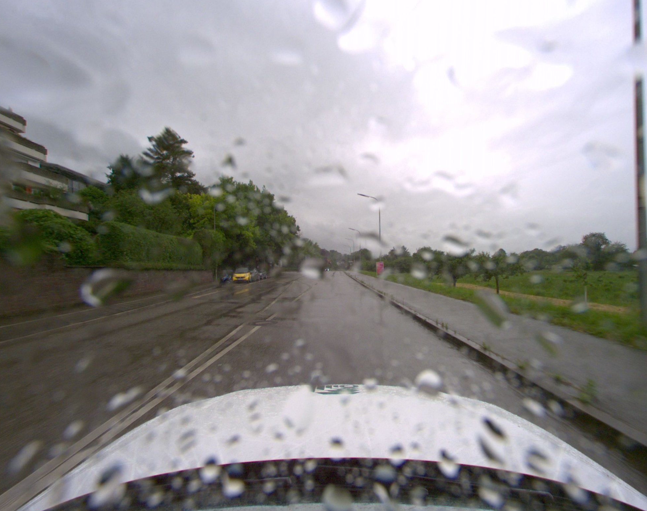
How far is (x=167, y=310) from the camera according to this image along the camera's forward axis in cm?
1159

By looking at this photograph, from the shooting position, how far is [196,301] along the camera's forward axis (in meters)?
14.5

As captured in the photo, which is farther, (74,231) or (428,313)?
(74,231)

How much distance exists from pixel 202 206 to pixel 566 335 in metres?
35.1

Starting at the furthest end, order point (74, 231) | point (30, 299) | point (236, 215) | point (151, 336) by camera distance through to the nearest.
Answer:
point (236, 215) > point (74, 231) > point (30, 299) > point (151, 336)

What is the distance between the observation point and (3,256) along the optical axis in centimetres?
962

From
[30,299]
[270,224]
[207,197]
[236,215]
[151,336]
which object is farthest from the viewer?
[270,224]

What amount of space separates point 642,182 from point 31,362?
10.5m

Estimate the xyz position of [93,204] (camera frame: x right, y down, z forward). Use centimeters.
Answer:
(-2478, -541, 3494)

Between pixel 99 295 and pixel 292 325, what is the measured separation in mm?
10428

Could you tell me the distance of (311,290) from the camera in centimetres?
1965

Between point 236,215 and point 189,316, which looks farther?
point 236,215

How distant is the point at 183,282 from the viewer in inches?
954

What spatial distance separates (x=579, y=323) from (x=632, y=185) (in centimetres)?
265

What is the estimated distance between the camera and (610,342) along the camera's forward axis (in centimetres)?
514

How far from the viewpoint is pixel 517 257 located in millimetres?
32908

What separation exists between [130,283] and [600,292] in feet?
160

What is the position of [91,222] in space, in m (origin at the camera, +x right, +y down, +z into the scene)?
(-21.85, -3.03, 30.45)

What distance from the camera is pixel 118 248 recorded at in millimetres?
15582

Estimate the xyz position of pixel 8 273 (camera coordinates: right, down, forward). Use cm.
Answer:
(-950, 54, 974)

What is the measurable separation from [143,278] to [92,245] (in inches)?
113

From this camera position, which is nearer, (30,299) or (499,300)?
(499,300)

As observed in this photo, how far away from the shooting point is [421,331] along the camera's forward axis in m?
7.24
